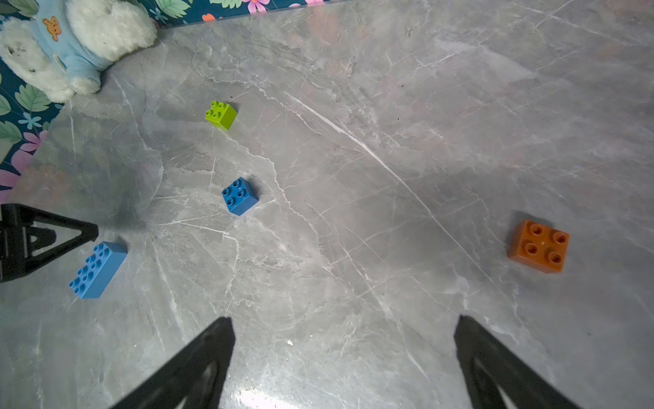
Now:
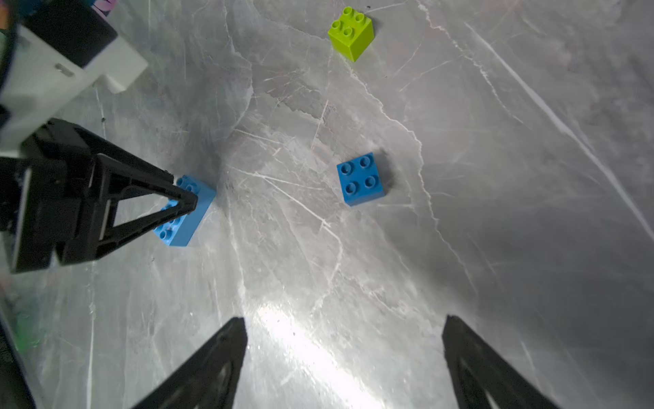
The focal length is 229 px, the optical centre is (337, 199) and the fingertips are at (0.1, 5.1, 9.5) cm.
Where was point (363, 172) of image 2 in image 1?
[236, 189]
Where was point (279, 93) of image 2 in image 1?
[182, 164]
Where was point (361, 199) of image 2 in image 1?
[241, 207]
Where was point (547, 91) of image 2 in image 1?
[329, 114]
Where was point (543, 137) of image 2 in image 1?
[332, 137]
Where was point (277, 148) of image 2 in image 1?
[186, 199]
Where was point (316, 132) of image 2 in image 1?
[211, 179]
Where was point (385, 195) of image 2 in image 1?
[258, 200]
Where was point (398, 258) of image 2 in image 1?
[272, 234]
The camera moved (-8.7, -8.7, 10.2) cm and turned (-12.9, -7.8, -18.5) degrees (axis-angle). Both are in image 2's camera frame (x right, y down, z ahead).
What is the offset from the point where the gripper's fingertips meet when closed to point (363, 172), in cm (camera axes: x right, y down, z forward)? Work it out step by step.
Same point in image 1: (236, 189)
Lens distortion: small
Corrected for the turn = (236, 189) rotated by (12.9, 7.8, 18.5) degrees = (283, 111)
Shift in x = 283 - 363 = -80 px
Pixels from centre = 283 - 337 = -54 px
Depth = (focal length * move right - pixels from centre * move ahead) / shift = (229 * (-8.7) - (-54) * 10.2) / (-80) = (-1992.3 - (-550.8)) / (-80) = -1441.5 / (-80) = 18.0 cm
Right of the camera = (x - centre x) * depth / focal length = (363 - 337) * 18.0 / 229 = 2.0 cm
Down from the camera = (y - centre y) * depth / focal length = (172 - 199) * 18.0 / 229 = -2.1 cm
Offset = (right, down, depth) - fingertips = (2.0, -2.1, 18.0) - (0.1, 5.1, 9.5) = (1.9, -7.2, 8.5) cm
Between the fingers? no
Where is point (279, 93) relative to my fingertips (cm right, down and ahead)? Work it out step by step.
Same point in image 1: (182, 164)
Lens distortion: small
Corrected for the turn = (182, 164) rotated by (12.9, 7.8, 18.5) degrees = (240, 70)
Shift in x = 240 - 279 = -39 px
Pixels from centre = 240 - 337 = -97 px
Depth = (focal length * move right - pixels from centre * move ahead) / shift = (229 * (-8.7) - (-97) * 10.2) / (-39) = (-1992.3 - (-989.4)) / (-39) = -1002.9 / (-39) = 25.7 cm
Right of the camera ~ -6.6 cm
Down from the camera ~ -11.0 cm
Offset = (right, down, depth) - fingertips = (-6.6, -11.0, 25.7) - (0.1, 5.1, 9.5) = (-6.7, -16.1, 16.2) cm
Between the fingers? no
